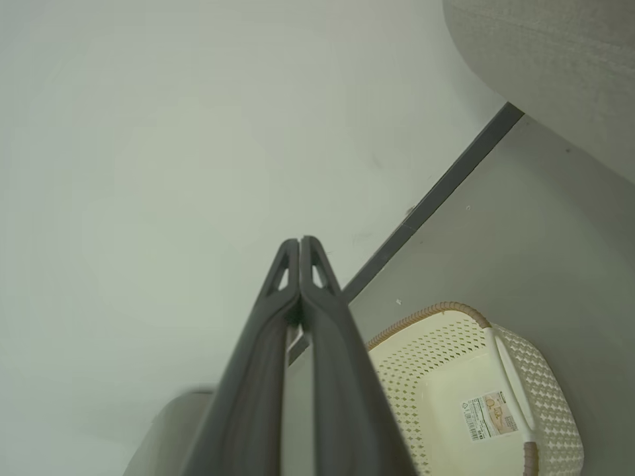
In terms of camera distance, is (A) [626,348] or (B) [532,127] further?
(B) [532,127]

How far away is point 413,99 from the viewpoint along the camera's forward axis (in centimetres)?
53.7

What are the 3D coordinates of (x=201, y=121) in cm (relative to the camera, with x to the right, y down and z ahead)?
(-18.4, -18.5, 49.9)

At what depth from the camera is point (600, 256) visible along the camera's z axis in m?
0.413

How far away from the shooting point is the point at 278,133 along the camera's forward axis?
1.764 ft

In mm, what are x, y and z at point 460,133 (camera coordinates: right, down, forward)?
(251, -184, 598)

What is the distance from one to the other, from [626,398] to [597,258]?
0.509 ft

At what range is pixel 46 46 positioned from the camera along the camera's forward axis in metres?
0.383

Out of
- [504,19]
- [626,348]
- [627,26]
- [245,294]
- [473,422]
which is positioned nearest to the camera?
[627,26]

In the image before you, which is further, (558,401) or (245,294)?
(245,294)

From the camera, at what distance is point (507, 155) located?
0.565m

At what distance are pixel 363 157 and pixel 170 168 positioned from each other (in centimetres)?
34.5

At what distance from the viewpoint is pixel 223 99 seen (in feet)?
1.579

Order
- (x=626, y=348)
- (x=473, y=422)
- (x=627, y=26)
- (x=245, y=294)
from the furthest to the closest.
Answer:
(x=245, y=294), (x=473, y=422), (x=626, y=348), (x=627, y=26)

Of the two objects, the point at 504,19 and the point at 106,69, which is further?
the point at 106,69

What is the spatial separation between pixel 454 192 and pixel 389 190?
0.119m

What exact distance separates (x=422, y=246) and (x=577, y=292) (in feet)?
0.908

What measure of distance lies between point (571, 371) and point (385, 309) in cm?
34.7

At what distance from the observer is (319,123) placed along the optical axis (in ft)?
1.765

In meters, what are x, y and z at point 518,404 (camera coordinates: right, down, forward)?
(0.183, 0.152, 0.312)

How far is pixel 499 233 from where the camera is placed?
1.773ft

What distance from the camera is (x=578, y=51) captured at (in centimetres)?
18.6

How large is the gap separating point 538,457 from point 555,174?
14.55 inches
